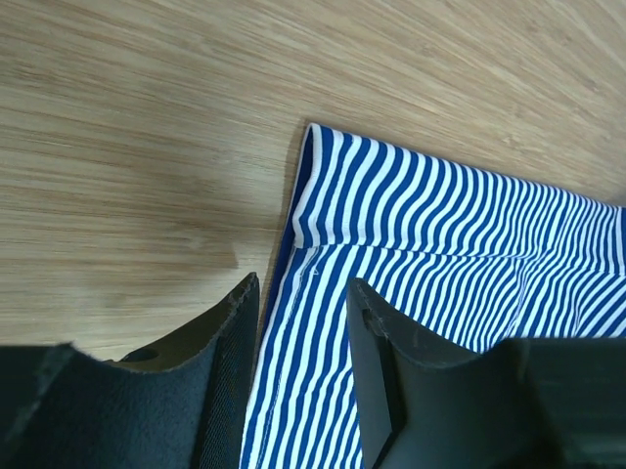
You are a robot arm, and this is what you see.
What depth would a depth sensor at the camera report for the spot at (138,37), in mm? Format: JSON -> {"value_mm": 112}
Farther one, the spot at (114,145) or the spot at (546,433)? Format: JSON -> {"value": "spot at (114,145)"}
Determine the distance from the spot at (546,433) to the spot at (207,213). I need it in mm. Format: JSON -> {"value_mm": 128}
